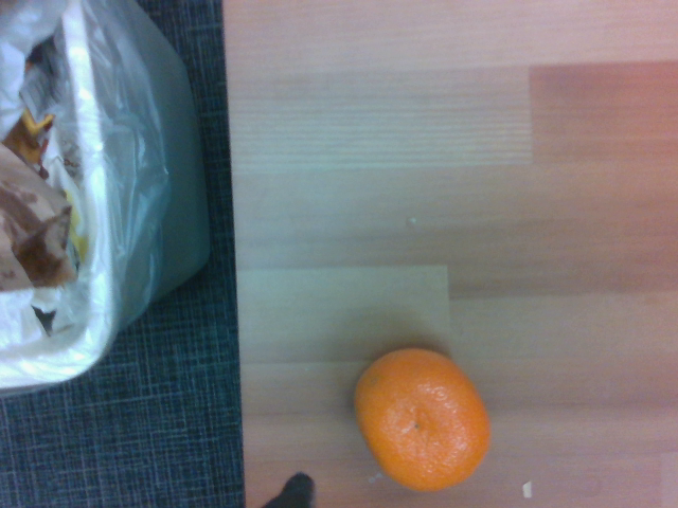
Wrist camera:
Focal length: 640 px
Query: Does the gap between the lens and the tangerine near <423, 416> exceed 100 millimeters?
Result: Yep
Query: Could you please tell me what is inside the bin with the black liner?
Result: The liner is clear; it holds rubbish.
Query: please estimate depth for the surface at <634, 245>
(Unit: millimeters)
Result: 285
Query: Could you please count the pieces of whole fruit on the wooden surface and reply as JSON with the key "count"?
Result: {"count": 1}
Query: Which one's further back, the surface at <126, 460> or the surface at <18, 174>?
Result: surface at <126, 460>
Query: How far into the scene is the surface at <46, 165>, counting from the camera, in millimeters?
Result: 382
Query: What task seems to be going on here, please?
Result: Possibly picking up or binning the fruit.
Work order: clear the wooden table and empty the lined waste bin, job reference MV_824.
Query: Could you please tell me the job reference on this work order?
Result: The job reference is MV_824.
